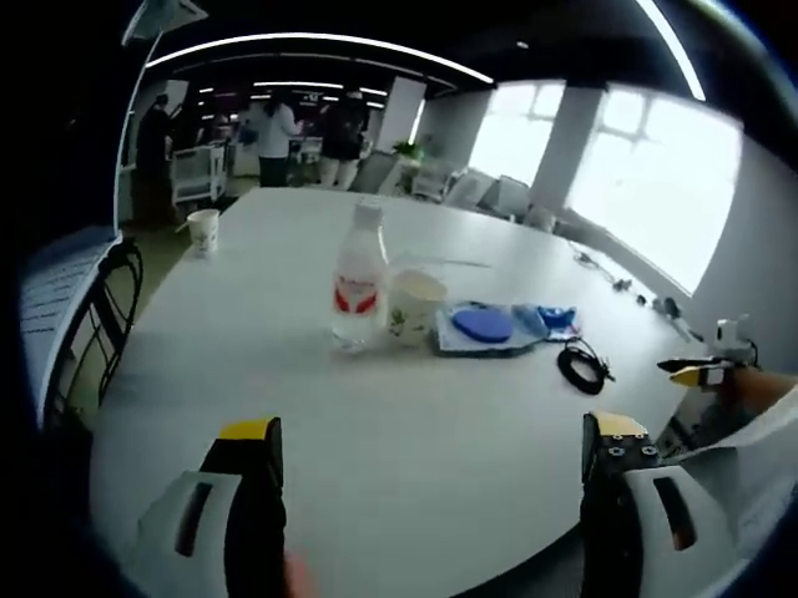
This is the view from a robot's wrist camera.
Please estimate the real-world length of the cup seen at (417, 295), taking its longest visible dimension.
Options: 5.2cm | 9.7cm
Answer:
9.7cm
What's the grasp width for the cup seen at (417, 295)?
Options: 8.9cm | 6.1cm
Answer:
6.1cm
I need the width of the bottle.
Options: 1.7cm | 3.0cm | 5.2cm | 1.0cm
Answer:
5.2cm
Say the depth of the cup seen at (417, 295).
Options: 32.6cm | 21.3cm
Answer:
32.6cm
